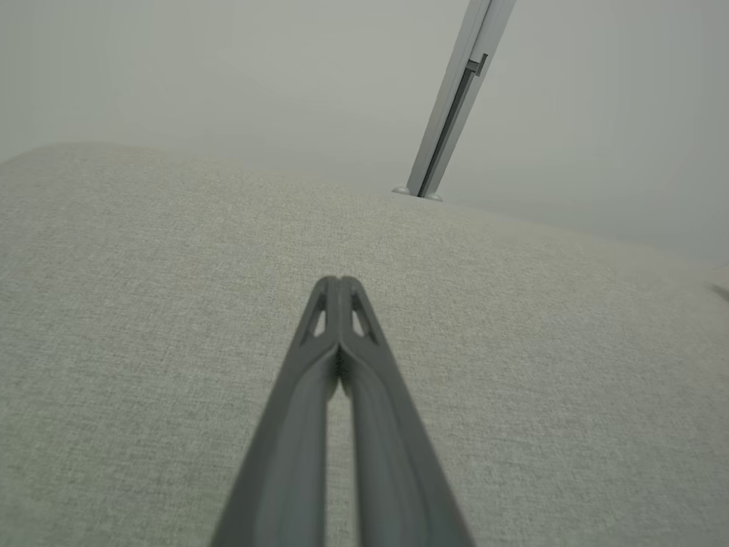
distance camera to pixel column 466, row 387 (centimeters) ... 23
distance camera to pixel column 1, row 129 (centimeters) ... 70
distance camera to pixel column 52, row 275 (centimeters) ... 22
